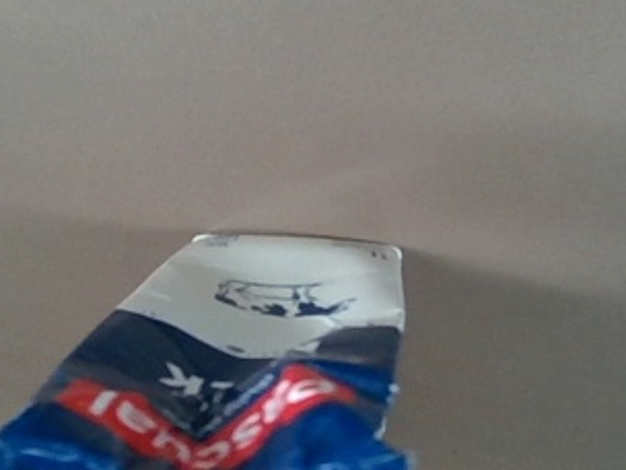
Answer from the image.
1. Range to the spot at [524, 110]? (in inches)
Approximately 10.5 in.
2. What distance separates the spot at [200, 25] from the camera? (in inches)
Depth: 10.5 in.
3. Distance of the spot at [408, 15] from the lens? (in inches)
Its depth is about 10.3 in.
4. In this picture, how far from the camera is the spot at [561, 423]? (in inches)
11.7 in or so.
5. Give me the depth of the spot at [386, 339]. (in inches)
Estimated at 8.1 in.
